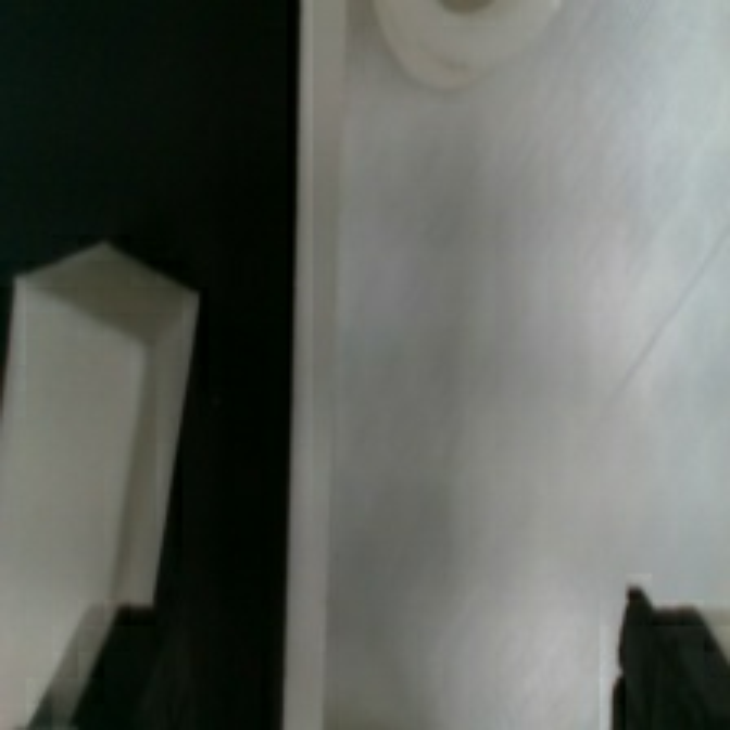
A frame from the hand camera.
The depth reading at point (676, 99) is 10.9 centimeters.
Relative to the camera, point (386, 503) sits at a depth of 11.7 centimeters.
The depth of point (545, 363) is 11.5 centimeters.
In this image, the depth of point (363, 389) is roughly 11.4 centimeters.
